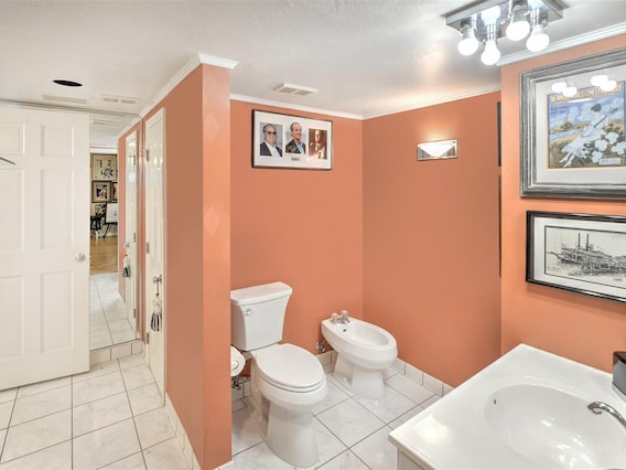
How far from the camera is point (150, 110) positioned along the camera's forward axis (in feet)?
8.63

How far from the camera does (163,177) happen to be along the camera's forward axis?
2.28 m

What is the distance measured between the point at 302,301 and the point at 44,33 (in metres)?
2.27

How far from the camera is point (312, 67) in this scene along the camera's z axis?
192 cm

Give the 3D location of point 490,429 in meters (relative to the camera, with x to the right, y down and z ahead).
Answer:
(0.59, 0.64, 1.23)

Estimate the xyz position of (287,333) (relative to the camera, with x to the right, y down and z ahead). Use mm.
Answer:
(-208, 778, 2869)

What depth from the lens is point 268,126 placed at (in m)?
2.64

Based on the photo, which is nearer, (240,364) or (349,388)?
(240,364)

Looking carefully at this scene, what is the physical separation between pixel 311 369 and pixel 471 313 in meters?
1.18

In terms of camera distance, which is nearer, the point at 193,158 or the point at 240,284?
the point at 193,158

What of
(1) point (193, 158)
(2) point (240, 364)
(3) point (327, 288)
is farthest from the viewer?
(3) point (327, 288)

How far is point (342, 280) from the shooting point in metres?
3.17

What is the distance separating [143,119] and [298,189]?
134cm

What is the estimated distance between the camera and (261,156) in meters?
2.64

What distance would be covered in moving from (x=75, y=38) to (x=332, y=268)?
2278mm

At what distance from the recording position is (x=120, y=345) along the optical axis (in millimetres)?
3067

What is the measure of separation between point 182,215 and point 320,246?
4.27ft

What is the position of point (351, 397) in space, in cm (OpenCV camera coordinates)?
(28, 119, 269)

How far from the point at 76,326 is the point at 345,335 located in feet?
6.95

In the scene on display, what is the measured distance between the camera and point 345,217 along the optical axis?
315 centimetres

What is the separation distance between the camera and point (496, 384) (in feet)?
4.98

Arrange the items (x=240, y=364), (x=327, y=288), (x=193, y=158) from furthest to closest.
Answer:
(x=327, y=288)
(x=240, y=364)
(x=193, y=158)

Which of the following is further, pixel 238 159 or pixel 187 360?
pixel 238 159
